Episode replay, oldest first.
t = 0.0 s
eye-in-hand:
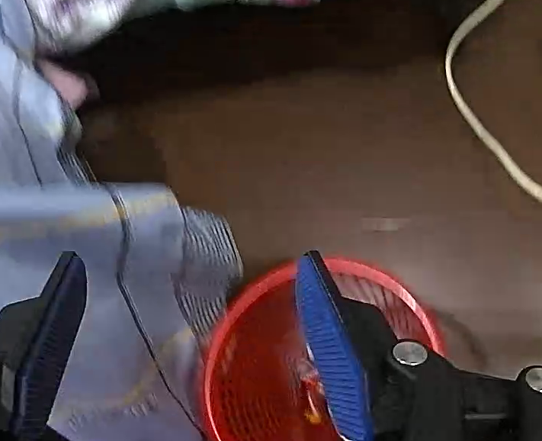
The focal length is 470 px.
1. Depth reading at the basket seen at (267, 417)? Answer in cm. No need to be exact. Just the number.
45
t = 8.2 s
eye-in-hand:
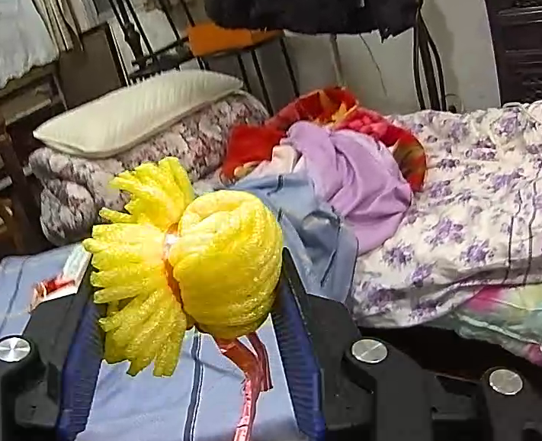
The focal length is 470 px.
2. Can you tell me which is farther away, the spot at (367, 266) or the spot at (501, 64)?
spot at (501, 64)
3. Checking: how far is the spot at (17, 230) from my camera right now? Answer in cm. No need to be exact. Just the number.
129
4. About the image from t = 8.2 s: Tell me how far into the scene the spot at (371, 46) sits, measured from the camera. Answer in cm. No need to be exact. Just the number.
162
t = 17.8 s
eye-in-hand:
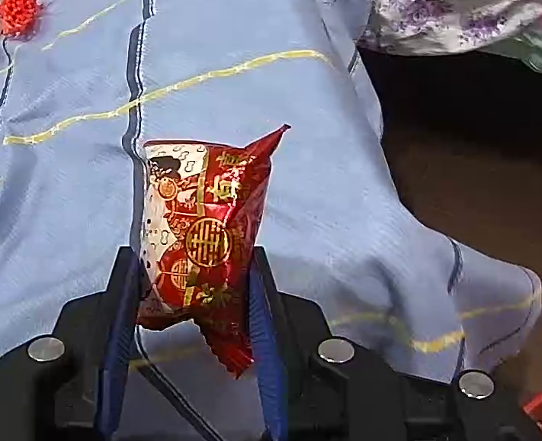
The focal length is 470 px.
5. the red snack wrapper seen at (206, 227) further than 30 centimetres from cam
nope
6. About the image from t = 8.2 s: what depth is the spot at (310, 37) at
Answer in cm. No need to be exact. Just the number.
183
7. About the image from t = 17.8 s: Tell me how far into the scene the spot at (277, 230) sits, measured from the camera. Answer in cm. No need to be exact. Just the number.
19
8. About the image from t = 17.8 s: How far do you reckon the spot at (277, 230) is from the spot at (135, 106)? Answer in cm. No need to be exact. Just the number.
12
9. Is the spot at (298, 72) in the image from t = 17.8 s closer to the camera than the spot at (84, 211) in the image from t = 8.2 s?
yep
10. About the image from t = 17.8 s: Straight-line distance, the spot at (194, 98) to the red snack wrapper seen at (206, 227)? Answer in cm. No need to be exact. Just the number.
14
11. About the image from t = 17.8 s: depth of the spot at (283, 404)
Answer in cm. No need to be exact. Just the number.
8
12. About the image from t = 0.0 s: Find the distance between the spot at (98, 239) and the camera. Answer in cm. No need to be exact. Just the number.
34
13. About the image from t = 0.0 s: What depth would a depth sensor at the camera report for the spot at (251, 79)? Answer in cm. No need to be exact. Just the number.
73
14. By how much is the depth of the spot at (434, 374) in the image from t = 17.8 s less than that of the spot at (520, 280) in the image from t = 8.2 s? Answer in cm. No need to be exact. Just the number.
46
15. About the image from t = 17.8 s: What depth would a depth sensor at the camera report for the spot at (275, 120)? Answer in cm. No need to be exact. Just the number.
21
